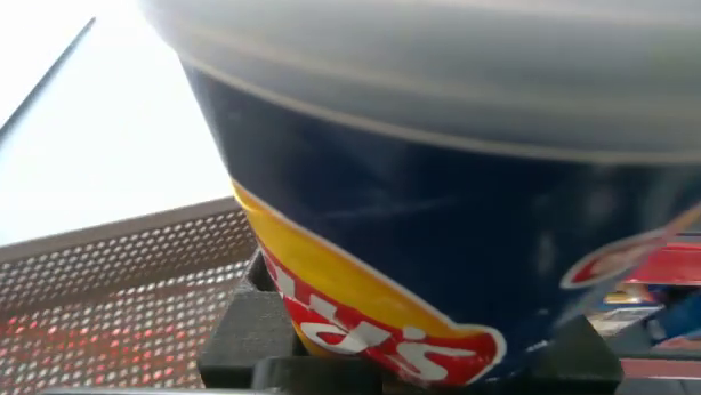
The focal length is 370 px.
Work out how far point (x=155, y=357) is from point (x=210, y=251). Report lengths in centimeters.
Around 11.3 cm.
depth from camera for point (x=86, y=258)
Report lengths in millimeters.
Around 368 mm.
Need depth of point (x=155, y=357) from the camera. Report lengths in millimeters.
Around 362 mm.
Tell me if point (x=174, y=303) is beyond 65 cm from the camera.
Nope.
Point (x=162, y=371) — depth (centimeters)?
Around 35.4 cm.
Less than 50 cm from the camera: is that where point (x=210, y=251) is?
Yep.
